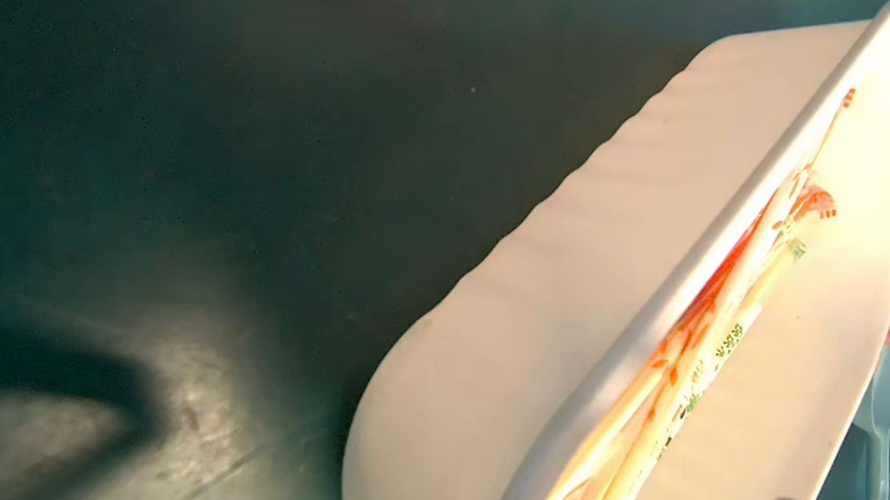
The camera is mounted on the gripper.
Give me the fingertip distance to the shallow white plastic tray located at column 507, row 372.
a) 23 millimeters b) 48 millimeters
a)
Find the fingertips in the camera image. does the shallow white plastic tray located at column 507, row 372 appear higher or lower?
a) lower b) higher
b)
